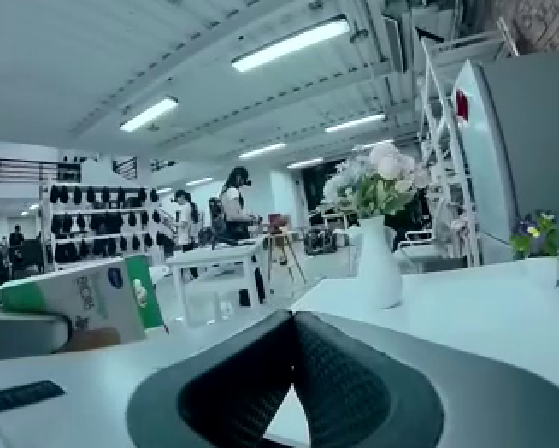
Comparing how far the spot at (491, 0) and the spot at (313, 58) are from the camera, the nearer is the spot at (491, 0).
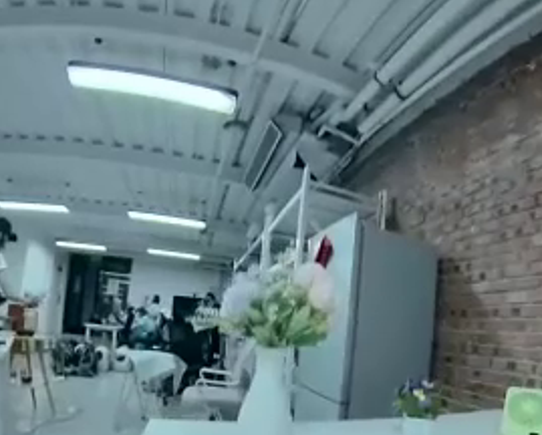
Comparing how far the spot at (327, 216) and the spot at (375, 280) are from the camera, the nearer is the spot at (375, 280).
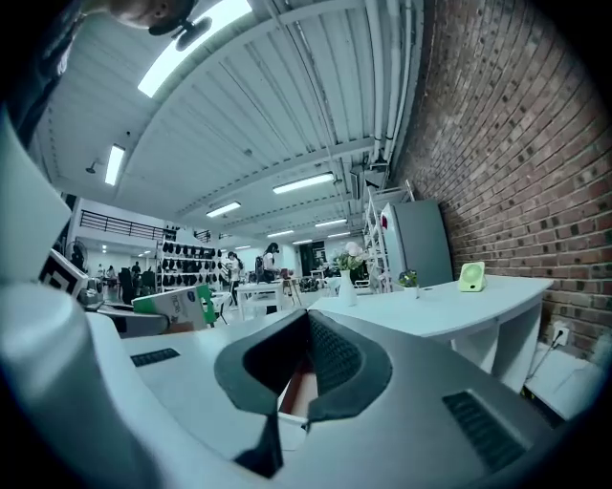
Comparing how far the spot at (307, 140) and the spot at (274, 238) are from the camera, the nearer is the spot at (307, 140).
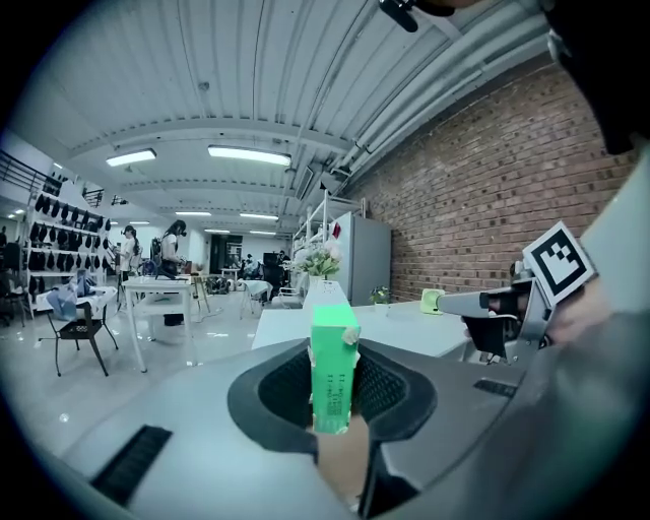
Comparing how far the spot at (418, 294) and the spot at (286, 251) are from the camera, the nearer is the spot at (418, 294).
